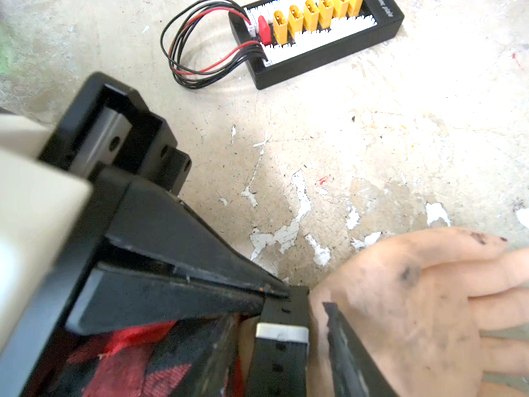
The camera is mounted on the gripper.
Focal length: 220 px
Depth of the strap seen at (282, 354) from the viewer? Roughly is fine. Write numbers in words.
Nine centimetres
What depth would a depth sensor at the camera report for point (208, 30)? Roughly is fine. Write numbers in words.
Twenty-one centimetres
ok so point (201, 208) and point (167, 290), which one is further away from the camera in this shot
Point (201, 208)
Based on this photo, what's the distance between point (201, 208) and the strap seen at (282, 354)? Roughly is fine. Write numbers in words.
Twelve centimetres
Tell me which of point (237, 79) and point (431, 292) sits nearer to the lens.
Point (431, 292)
